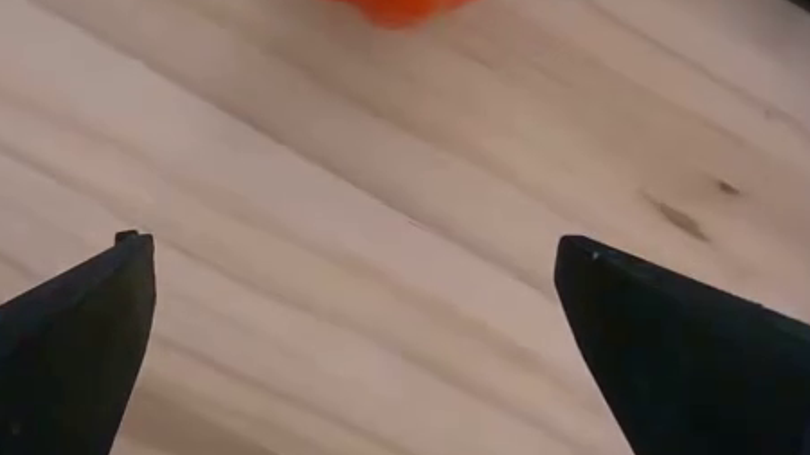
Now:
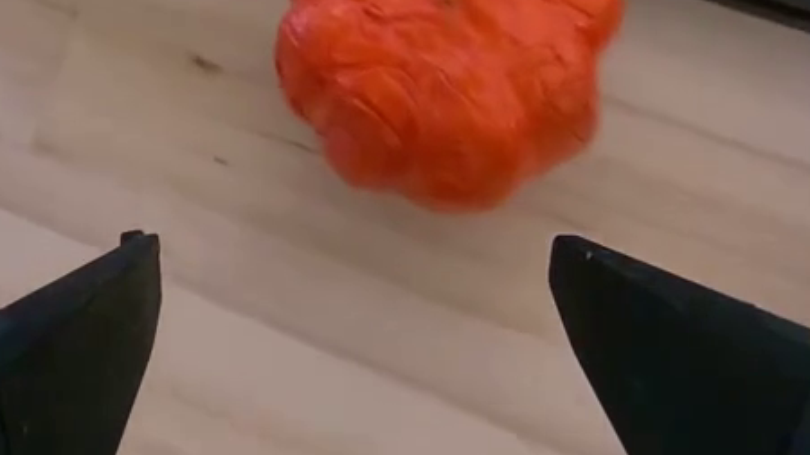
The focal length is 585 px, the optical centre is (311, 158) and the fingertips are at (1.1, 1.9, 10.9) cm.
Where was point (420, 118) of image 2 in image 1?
out of view
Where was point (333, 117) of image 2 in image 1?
out of view
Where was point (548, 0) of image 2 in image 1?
out of view
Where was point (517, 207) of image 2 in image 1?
[432, 37]
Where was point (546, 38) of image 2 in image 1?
out of view
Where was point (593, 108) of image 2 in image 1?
out of view
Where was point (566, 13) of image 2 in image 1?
out of view
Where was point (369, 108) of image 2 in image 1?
out of view
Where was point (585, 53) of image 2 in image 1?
out of view
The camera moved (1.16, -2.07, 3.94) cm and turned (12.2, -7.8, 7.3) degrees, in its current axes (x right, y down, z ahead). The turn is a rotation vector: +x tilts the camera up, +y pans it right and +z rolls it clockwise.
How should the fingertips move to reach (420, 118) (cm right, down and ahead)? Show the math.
Match in image 1: out of view, so can't triangulate
Depth by eye: about 11.7 cm
Right of the camera = (x - centre x) * depth / focal length = (420 - 311) * 11.7 / 585 = 2.2 cm
Down from the camera = (y - centre y) * depth / focal length = (118 - 158) * 11.7 / 585 = -0.8 cm
Offset = (right, down, depth) - fingertips = (2.2, -0.8, 11.7) - (1.1, 1.9, 10.9) = (1.1, -2.7, 0.8) cm
Would the fingertips close on that exact spot? no
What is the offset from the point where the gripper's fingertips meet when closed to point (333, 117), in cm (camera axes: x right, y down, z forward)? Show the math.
Match in image 1: out of view, so can't triangulate
Depth by eye: about 12.7 cm
Right of the camera = (x - centre x) * depth / focal length = (333 - 311) * 12.7 / 585 = 0.5 cm
Down from the camera = (y - centre y) * depth / focal length = (117 - 158) * 12.7 / 585 = -0.9 cm
Offset = (right, down, depth) - fingertips = (0.5, -0.9, 12.7) - (1.1, 1.9, 10.9) = (-0.6, -2.8, 1.8) cm
Would the fingertips close on that exact spot? no
